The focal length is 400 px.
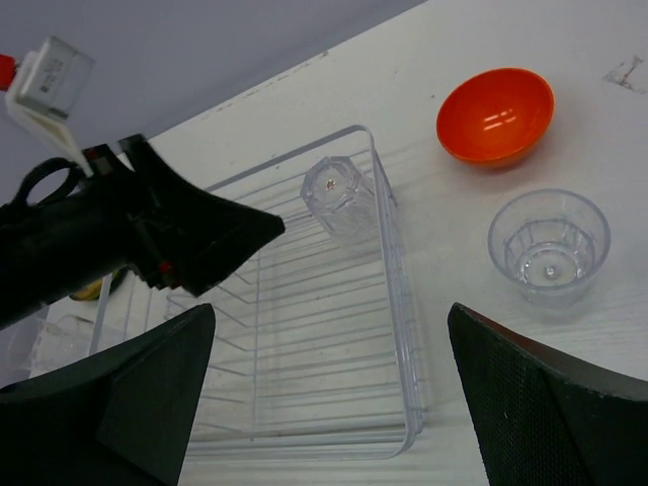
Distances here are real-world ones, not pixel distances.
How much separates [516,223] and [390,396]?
0.209 metres

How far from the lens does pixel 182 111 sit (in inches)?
32.56

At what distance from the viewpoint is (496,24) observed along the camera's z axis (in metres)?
0.506

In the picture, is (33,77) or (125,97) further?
(125,97)

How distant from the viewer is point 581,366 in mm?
87

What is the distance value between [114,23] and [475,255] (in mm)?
676

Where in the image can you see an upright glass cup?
(549, 245)

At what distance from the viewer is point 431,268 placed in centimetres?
42.9

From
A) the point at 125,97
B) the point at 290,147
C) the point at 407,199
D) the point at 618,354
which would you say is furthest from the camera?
the point at 125,97

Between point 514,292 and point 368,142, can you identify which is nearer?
point 514,292

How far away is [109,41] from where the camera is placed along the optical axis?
67.8 cm

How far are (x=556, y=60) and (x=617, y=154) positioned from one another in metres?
0.142

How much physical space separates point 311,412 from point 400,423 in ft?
0.339

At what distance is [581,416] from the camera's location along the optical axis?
7.0 centimetres

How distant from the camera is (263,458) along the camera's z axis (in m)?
0.444

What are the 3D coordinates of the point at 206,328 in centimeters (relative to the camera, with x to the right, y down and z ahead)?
(-4.3, 2.7, 13.7)

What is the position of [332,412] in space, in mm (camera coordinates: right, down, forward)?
(0, 174, 423)

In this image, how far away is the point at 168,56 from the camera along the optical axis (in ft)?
2.326
